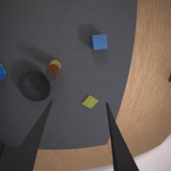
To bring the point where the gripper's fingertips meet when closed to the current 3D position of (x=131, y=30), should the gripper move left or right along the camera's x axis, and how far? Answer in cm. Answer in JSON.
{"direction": "right", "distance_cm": 21.4}

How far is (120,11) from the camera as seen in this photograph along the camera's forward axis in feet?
1.094

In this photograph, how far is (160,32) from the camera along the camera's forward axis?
3.593ft

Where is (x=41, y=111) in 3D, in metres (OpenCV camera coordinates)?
(-0.239, 0.140, 0.504)

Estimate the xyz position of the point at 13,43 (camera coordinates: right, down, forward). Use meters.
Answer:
(-0.303, -0.176, 0.324)

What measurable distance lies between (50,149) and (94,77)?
2.324 ft

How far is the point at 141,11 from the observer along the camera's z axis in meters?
0.934

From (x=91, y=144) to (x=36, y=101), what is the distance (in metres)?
0.592

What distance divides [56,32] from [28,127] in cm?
57.8

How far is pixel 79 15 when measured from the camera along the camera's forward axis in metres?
0.325

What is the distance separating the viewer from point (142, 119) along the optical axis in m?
1.965

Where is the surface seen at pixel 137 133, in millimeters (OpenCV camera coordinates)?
(1397, 1290, 2262)

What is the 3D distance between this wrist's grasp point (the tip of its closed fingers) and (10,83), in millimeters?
450

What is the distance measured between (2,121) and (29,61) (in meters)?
0.495

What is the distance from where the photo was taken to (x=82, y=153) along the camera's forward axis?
223.9cm

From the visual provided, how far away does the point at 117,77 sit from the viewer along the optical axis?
0.483 m

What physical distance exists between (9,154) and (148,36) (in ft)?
7.131

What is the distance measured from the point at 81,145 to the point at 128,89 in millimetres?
1102

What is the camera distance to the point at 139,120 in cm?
197.2

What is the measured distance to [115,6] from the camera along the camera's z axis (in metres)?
0.320
